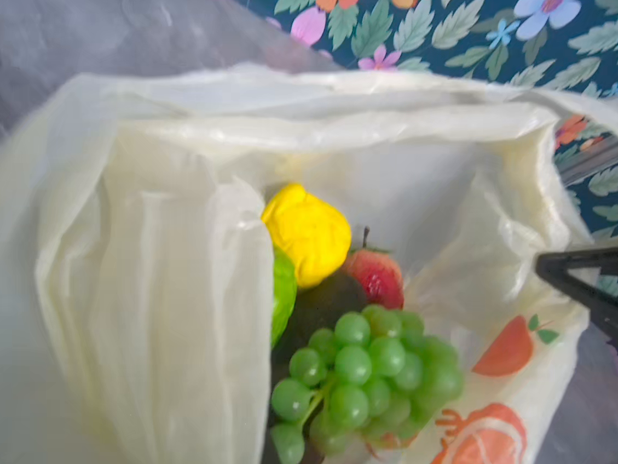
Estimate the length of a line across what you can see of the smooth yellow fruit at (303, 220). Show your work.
Physical size ≈ 6.0 cm
Opposite edges: (285, 188), (333, 272)
Apparent size = √((333 − 285)² + (272 − 188)²) = 97 px
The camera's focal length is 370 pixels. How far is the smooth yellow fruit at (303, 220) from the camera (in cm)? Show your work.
Distance = focal length × physical size ÷ apparent size = 370 × 6.0 ÷ 97 = 22.9 cm
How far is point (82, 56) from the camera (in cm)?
27.2
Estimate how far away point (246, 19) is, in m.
0.406
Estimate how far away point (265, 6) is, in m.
0.443
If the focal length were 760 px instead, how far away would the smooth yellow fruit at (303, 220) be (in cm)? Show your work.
Distance = focal length × physical size ÷ apparent size = 760 × 6.0 ÷ 97 = 47.0 cm
